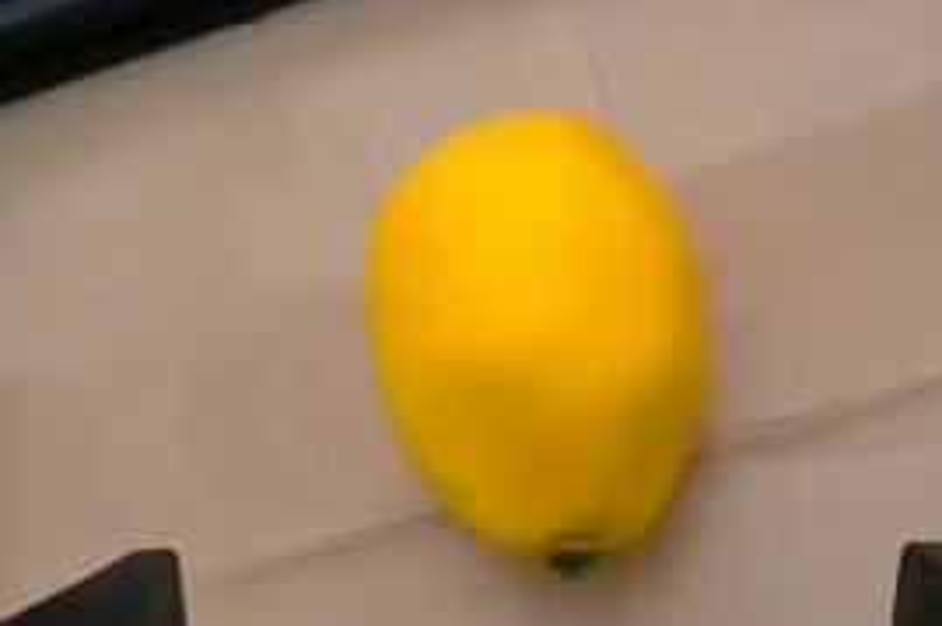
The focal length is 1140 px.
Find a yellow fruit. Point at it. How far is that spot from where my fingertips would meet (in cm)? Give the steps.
Where the fingertips would meet: at (535, 611), depth ≈ 11.0 cm
Yellow fruit: at (534, 292), depth ≈ 14.7 cm
Ahead = object depth - fingertip depth = 14.7 - 11.0 = 3.7 cm
Right of the fingertips ≈ 0.3 cm
Down from the fingertips ≈ -3.5 cm
Distance = √(ahead² + right² + down²) = √(3.7² + 0.3² + (-3.5)²) = 5.1 cm
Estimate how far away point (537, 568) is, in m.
0.184
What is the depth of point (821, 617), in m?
0.170
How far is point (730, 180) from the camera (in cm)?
20.0
